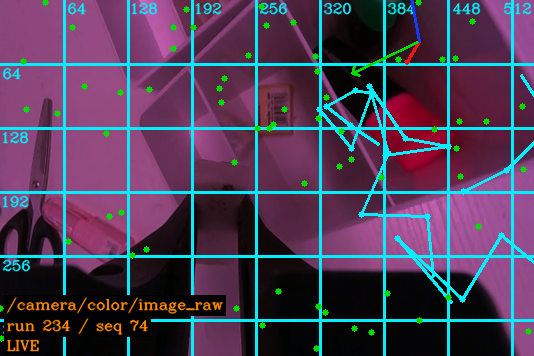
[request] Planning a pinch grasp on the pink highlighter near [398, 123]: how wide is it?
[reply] I'd say 2.7 centimeters.
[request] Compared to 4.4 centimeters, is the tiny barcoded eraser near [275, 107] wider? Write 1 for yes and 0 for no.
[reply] 0
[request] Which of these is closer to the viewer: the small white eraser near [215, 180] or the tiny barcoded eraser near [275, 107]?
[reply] That's the small white eraser.
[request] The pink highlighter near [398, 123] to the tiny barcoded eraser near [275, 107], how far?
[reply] Somewhere around 8.5 centimeters.
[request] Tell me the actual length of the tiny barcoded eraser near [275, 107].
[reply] Probably 3.4 centimeters.
